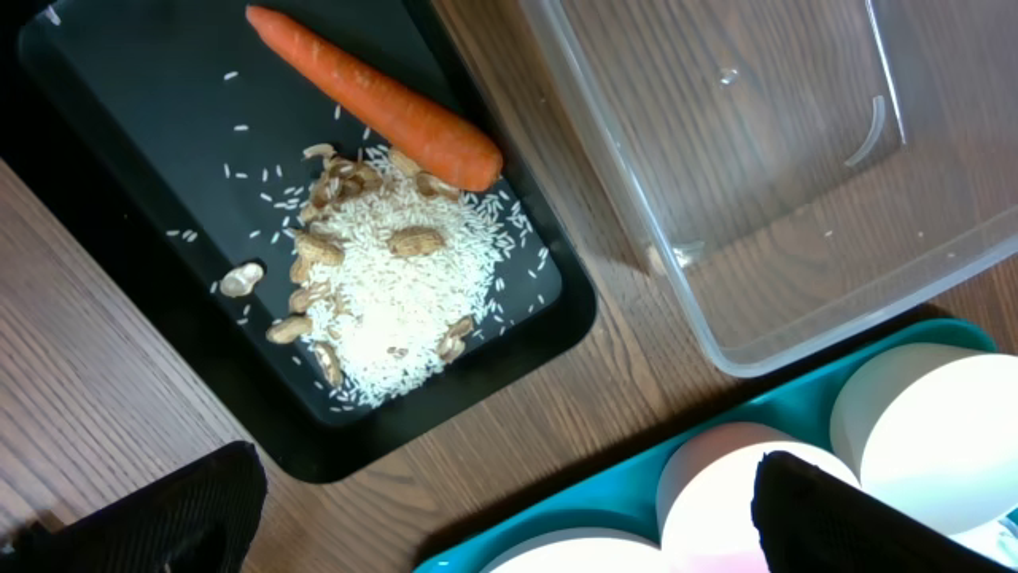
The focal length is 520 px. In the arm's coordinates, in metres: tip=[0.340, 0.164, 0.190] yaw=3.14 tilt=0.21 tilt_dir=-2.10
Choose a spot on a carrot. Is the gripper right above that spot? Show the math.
Carrot: pixel (422, 128)
Where the gripper would land: (471, 254)
Gap right in the image ≈ -0.023 m
Gap up in the image ≈ 0.065 m
Image right, in the arm's axes = (cos(yaw), sin(yaw)) = (cos(3.14), sin(3.14)) = (-1.000, 0.002)
Image up, in the arm's axes = (-sin(yaw), cos(yaw)) = (-0.002, -1.000)
Move = gap right * image right + gap up * image up = -0.023 * (-1.000, 0.002) + 0.065 * (-0.002, -1.000) = (0.023, -0.065) m
Goal = tip + move = (0.340, 0.164) + (0.023, -0.065) = (0.363, 0.099) m
Length of the move = sqrt(0.023^2 + (-0.065)^2) = 0.069 m
Lined up (within 0.02 m)? 0.069 >= 0.02, so no
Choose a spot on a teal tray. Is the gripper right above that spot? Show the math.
Teal tray: pixel (610, 502)
Where the gripper would land: (471, 254)
Gap right in the image ≈ 0.088 m
Gap up in the image ≈ -0.166 m
Image right, in the arm's axes = (cos(yaw), sin(yaw)) = (cos(3.14), sin(3.14)) = (-1.000, 0.002)
Image up, in the arm's axes = (-sin(yaw), cos(yaw)) = (-0.002, -1.000)
Move = gap right * image right + gap up * image up = 0.088 * (-1.000, 0.002) + (-0.166) * (-0.002, -1.000) = (-0.088, 0.166) m
Goal = tip + move = (0.340, 0.164) + (-0.088, 0.166) = (0.252, 0.330) m
Length of the move = sqrt((-0.088)^2 + 0.166^2) = 0.188 m
Lined up (within 0.02 m)? 0.188 >= 0.02, so no
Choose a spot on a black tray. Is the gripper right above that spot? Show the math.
Black tray: pixel (132, 61)
Where the gripper would land: (471, 254)
Gap right in the image ≈ -0.159 m
Gap up in the image ≈ 0.095 m
Image right, in the arm's axes = (cos(yaw), sin(yaw)) = (cos(3.14), sin(3.14)) = (-1.000, 0.002)
Image up, in the arm's axes = (-sin(yaw), cos(yaw)) = (-0.002, -1.000)
Move = gap right * image right + gap up * image up = -0.159 * (-1.000, 0.002) + 0.095 * (-0.002, -1.000) = (0.159, -0.095) m
Goal = tip + move = (0.340, 0.164) + (0.159, -0.095) = (0.499, 0.069) m
Length of the move = sqrt(0.159^2 + (-0.095)^2) = 0.185 m
Lined up (within 0.02 m)? 0.185 >= 0.02, so no
